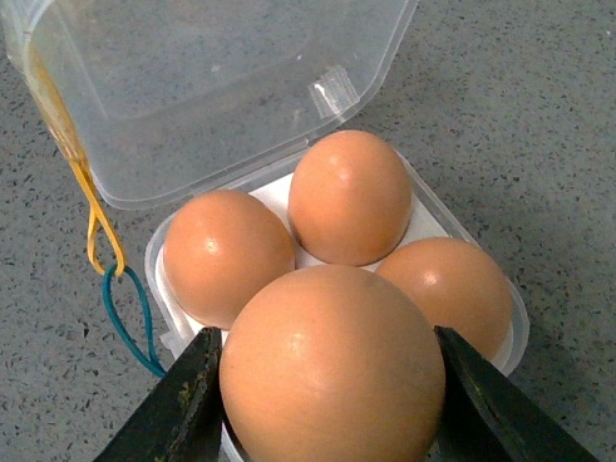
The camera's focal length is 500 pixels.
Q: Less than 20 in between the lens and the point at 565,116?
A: Yes.
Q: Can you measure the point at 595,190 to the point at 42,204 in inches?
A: 9.4 in.
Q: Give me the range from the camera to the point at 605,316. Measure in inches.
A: 7.4 in.
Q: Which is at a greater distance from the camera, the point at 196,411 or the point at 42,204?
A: The point at 42,204.
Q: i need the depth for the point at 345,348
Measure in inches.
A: 3.1 in.
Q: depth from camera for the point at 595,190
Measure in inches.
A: 8.6 in.
